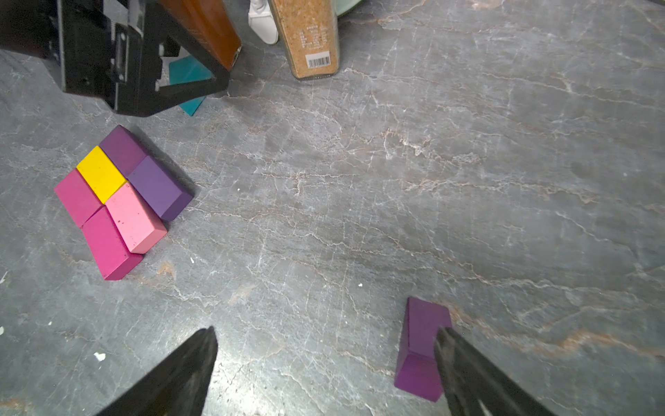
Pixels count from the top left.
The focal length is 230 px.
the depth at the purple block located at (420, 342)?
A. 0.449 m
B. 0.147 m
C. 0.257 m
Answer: B.
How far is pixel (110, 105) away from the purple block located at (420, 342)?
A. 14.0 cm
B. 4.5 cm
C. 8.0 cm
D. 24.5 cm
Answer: D.
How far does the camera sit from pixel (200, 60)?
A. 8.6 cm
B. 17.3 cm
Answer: B.
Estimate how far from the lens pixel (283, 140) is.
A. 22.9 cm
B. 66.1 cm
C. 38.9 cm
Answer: A.
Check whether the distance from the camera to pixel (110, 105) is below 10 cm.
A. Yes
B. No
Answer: B.
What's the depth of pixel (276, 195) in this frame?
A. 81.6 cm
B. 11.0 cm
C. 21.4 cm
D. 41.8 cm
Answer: C.
